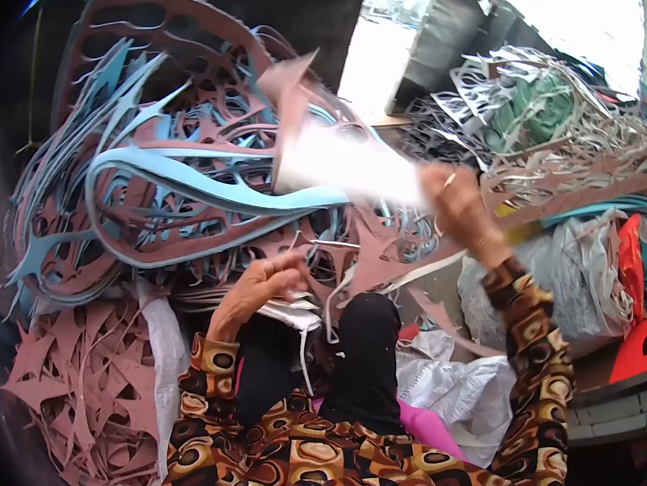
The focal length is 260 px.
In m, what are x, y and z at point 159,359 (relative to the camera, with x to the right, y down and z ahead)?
(-0.271, 0.182, 0.333)

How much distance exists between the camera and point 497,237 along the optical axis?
288 millimetres

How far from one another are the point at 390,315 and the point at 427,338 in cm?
57.9

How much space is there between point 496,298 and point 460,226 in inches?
4.40

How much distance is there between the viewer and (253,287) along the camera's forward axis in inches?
11.97

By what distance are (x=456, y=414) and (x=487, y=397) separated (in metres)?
0.15

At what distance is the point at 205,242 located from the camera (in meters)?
0.49

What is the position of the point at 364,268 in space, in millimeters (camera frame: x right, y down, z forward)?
(92, 57, 585)

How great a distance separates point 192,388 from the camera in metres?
0.29

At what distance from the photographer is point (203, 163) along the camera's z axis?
62.3cm

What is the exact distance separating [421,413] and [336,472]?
0.26 meters

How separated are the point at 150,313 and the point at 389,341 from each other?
0.43 meters

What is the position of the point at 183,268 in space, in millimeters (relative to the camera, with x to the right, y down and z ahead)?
(-288, 49, 480)

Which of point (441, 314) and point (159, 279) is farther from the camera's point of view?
point (441, 314)

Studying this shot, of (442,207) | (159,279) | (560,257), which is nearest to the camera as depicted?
(442,207)

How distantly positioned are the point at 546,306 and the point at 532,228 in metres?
1.02

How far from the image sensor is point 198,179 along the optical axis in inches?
15.52

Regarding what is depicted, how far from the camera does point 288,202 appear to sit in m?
0.54

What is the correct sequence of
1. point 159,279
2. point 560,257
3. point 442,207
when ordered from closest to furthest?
point 442,207
point 159,279
point 560,257

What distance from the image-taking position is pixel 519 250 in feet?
2.54

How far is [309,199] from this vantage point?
565mm

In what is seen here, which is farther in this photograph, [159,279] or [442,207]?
[159,279]
